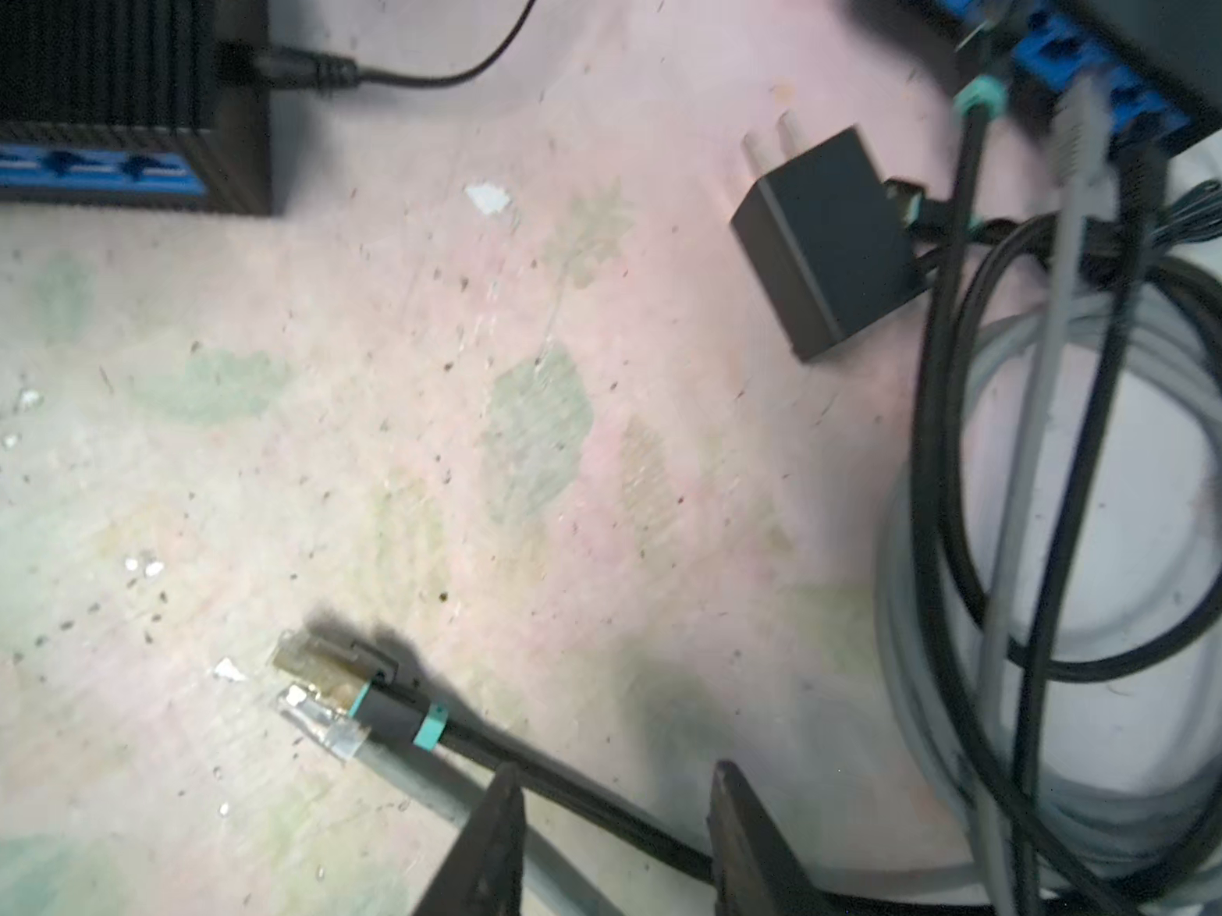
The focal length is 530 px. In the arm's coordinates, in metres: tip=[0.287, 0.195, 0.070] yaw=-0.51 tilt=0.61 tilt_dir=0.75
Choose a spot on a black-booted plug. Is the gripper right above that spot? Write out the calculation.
Black-booted plug: pixel (349, 689)
Where the gripper would land: (562, 704)
Error right in the image ≈ -0.052 m
Error up in the image ≈ 0.010 m
Image right, in the arm's axes = (cos(yaw), sin(yaw)) = (cos(-0.51), sin(-0.51)) = (0.873, -0.488)
Image up, in the arm's axes = (-sin(yaw), cos(yaw)) = (0.488, 0.873)
Move = error right × image right + error up × image up = -0.052 × (0.873, -0.488) + 0.010 × (0.488, 0.873) = (-0.041, 0.034) m
Goal = tip + move = (0.287, 0.195) + (-0.041, 0.034) = (0.246, 0.229) m
Length of the move = √((-0.041)² + 0.034²) = 0.053 m
Lined up (within 0.02 m)? 0.053 ≥ 0.02, so no
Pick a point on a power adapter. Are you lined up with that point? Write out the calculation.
Power adapter: pixel (824, 243)
Where the gripper would land: (562, 704)
Error right in the image ≈ 0.068 m
Error up in the image ≈ 0.120 m
Image right, in the arm's axes = (cos(yaw), sin(yaw)) = (cos(-0.51), sin(-0.51)) = (0.873, -0.488)
Image up, in the arm's axes = (-sin(yaw), cos(yaw)) = (0.488, 0.873)
Move = error right × image right + error up × image up = 0.068 × (0.873, -0.488) + 0.120 × (0.488, 0.873) = (0.118, 0.072) m
Goal = tip + move = (0.287, 0.195) + (0.118, 0.072) = (0.405, 0.267) m
Length of the move = √(0.118² + 0.072²) = 0.138 m
Lined up (within 0.02 m)? 0.138 ≥ 0.02, so no
